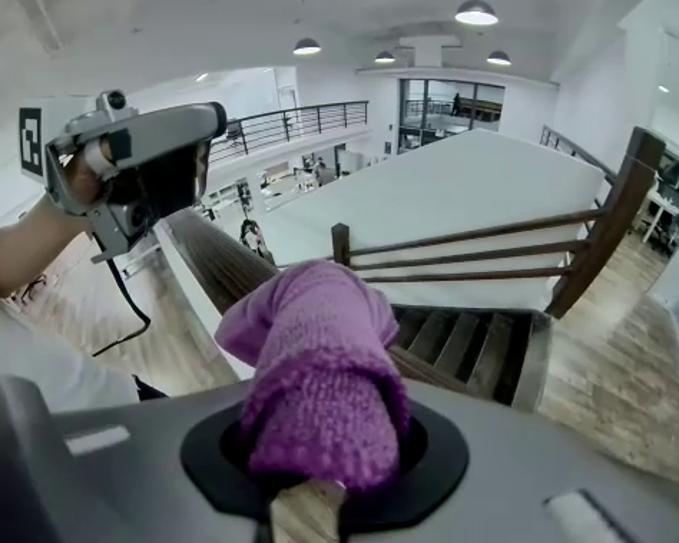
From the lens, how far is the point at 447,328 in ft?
5.534

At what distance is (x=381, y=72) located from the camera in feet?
16.889

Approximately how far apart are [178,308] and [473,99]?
7.992 metres

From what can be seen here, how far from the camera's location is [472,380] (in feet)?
3.604

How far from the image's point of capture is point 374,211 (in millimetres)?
1893

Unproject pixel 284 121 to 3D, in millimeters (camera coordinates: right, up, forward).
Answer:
(-1458, 3995, 4901)

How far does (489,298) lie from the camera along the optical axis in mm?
1484

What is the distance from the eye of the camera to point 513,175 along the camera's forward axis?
39.37 inches

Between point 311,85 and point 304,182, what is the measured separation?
292.1cm

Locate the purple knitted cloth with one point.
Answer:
(320, 377)

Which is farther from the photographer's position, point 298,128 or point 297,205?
point 298,128

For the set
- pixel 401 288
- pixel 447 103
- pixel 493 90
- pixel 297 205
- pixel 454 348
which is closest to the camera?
pixel 454 348

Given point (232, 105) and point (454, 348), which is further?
point (232, 105)

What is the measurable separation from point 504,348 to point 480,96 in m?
6.989

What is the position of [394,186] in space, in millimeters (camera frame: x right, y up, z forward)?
(443, 674, 1626)

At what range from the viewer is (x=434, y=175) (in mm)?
1354

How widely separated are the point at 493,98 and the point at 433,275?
6.418 m

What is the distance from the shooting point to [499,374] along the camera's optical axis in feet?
3.569
